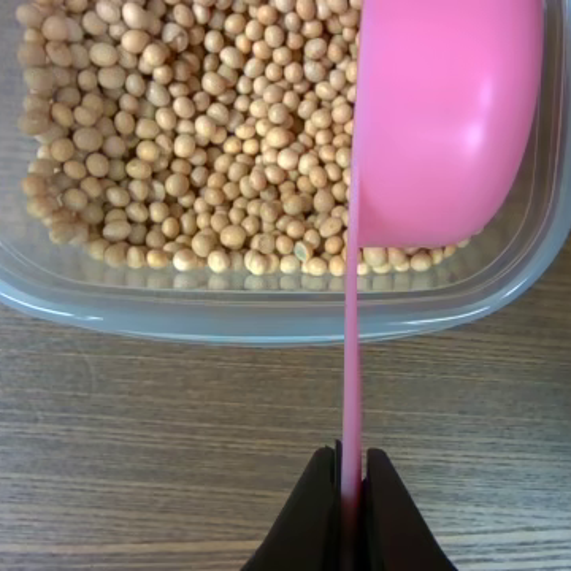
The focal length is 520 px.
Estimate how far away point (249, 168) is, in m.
0.17
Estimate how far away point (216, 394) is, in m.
0.20
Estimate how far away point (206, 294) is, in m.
0.13
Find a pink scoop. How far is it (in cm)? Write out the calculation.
Pixel: (449, 49)
Endpoints: (356, 123), (530, 123)
Span in the image = 530 - 356 = 174 px
True span ≈ 3.4 cm
Distance = focal length × true span / span in the image = 520 × 3.4 / 174 = 10.2 cm
